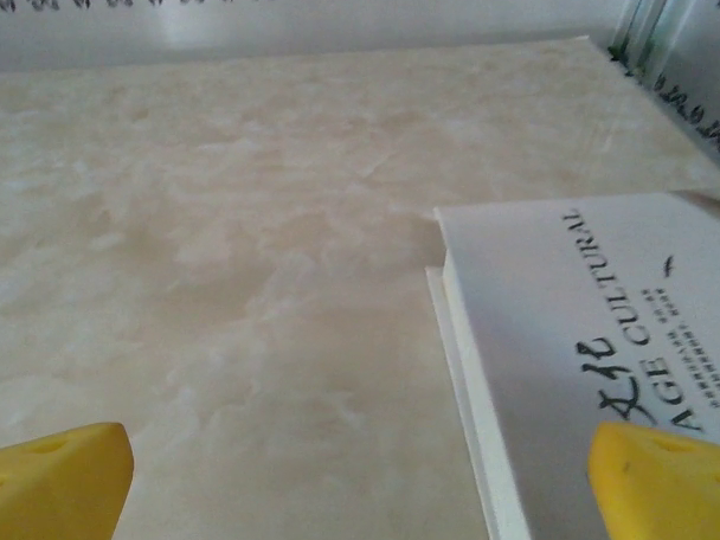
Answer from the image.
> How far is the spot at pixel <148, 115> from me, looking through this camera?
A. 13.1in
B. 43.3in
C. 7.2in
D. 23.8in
A
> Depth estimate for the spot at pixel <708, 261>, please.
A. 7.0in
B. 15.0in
A
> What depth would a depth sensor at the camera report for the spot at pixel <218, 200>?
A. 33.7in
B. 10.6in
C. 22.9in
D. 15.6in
B
